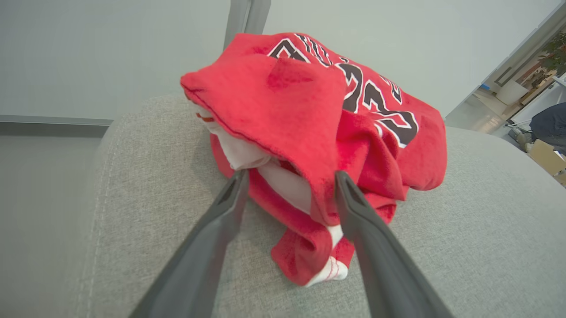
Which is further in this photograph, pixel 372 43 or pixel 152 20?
pixel 372 43

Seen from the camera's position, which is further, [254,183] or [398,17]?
[398,17]

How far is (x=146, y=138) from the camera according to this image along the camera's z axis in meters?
0.20

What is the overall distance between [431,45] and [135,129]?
803 millimetres

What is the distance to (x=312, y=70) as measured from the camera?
0.430 ft

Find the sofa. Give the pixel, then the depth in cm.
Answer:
[133,199], 15.8 cm

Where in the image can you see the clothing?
(332, 133)

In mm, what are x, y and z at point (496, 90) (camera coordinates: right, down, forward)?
(2957, -1167, 2864)

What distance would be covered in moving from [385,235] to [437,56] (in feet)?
2.79

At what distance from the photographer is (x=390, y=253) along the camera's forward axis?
0.215 feet

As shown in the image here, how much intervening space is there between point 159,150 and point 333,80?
15.4 centimetres

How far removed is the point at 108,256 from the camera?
0.13 m

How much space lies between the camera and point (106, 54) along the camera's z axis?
1.368ft

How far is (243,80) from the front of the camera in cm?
13.5

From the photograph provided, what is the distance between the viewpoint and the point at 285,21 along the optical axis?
476mm

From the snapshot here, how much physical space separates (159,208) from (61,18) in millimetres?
467

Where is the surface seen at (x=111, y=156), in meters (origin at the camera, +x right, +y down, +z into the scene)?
(-0.152, -0.016, 0.188)

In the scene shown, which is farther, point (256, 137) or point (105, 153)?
point (105, 153)

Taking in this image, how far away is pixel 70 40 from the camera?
37.8cm
